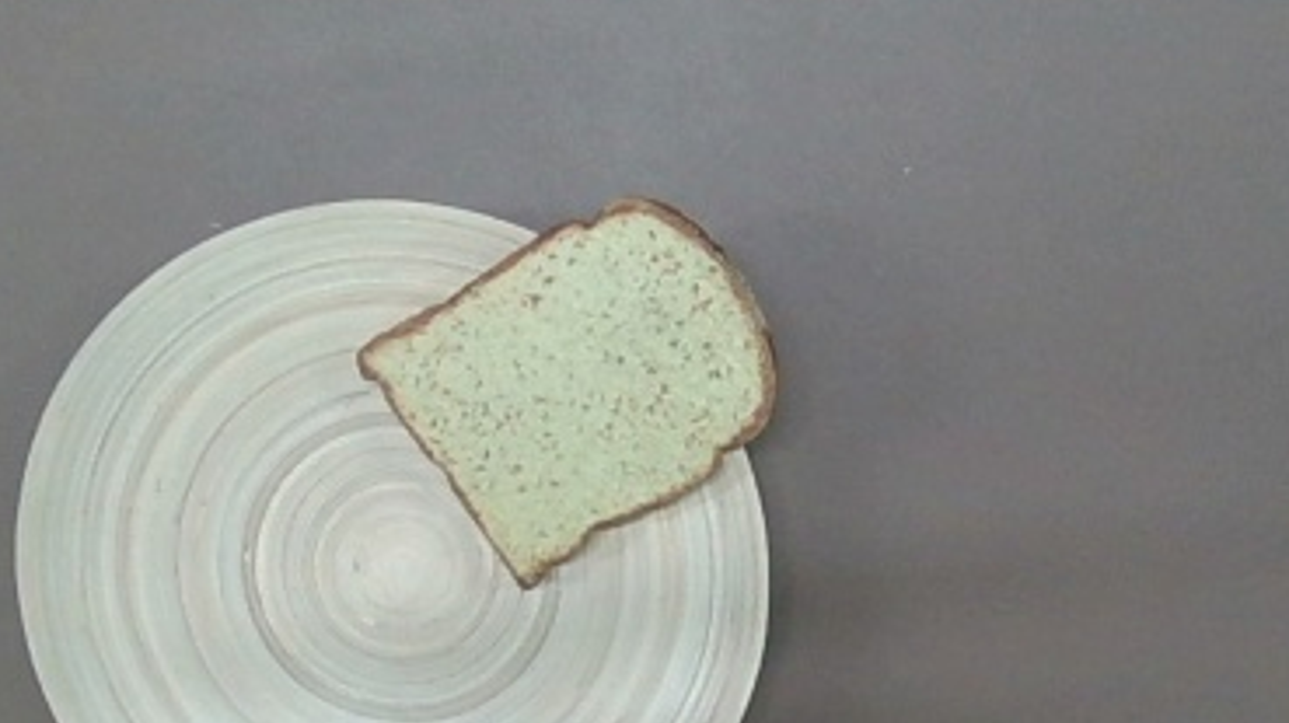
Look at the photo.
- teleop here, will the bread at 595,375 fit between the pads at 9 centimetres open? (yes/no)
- no
